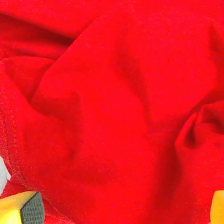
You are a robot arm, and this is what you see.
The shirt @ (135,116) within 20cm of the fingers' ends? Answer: Yes
